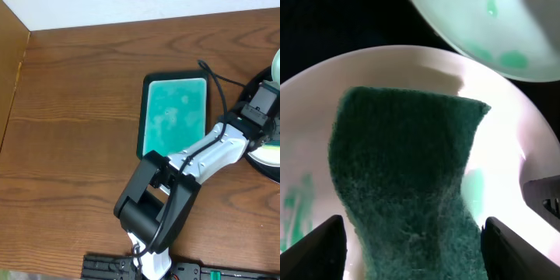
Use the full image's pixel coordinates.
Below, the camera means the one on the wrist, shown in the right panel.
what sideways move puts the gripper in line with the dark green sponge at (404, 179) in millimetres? Left: 3 mm.
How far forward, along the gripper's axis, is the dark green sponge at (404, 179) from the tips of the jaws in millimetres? About 11 mm.
